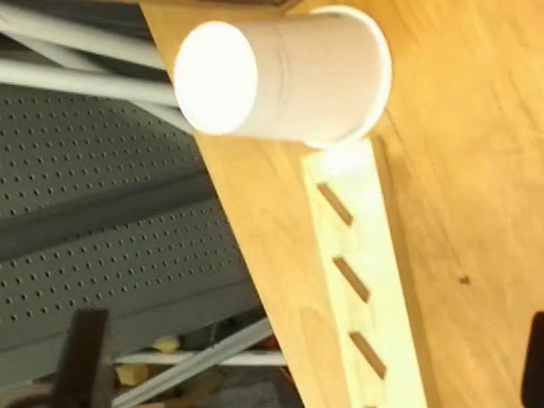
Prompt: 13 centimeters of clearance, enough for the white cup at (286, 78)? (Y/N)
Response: Y.

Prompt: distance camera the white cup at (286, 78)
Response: 40.2 centimeters.

